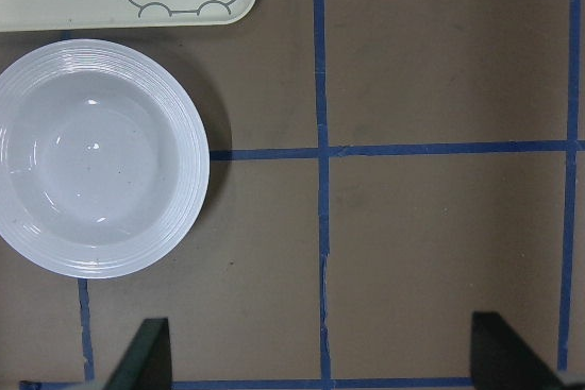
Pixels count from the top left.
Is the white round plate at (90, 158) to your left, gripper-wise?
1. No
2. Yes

2

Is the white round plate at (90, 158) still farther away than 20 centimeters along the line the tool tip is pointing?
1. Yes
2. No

1

